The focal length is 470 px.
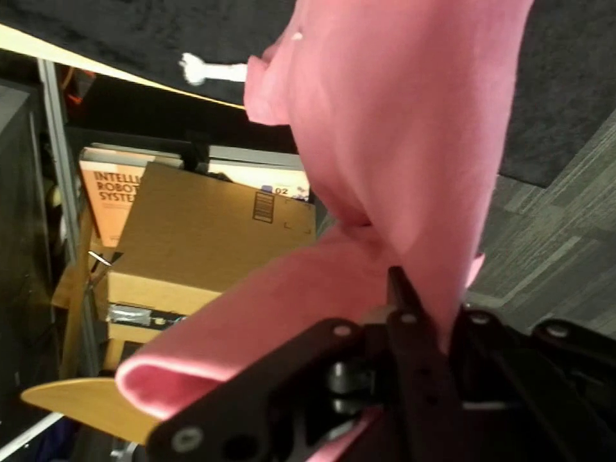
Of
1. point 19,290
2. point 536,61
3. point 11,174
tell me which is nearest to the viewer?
point 536,61

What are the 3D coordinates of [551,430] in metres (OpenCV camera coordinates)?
(0.041, 0.033, 0.077)

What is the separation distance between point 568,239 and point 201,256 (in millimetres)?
1526

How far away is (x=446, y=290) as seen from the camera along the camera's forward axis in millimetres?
143

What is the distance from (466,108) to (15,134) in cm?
151.3

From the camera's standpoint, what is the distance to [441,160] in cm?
14.5

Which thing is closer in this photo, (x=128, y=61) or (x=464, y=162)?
(x=464, y=162)

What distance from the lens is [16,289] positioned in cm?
162.1

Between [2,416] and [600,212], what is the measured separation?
2257mm

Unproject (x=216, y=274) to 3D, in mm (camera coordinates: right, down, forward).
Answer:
(-150, 72, 782)

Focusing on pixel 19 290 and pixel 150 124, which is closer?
pixel 150 124

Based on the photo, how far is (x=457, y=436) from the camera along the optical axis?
7.5 cm

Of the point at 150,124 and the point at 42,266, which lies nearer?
the point at 150,124

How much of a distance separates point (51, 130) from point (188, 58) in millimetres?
1369

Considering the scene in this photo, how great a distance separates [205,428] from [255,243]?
2.525 ft

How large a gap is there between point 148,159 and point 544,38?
793mm

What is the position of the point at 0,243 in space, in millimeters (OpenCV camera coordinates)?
(-875, 36, 1391)

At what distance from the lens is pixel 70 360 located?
135.4 cm

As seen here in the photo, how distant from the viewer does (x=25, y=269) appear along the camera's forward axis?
1686 mm

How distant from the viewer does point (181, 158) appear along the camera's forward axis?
0.98 m

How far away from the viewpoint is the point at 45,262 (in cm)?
195.5

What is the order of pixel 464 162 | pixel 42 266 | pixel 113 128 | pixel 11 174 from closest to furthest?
1. pixel 464 162
2. pixel 113 128
3. pixel 11 174
4. pixel 42 266

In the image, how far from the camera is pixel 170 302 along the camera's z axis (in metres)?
0.79
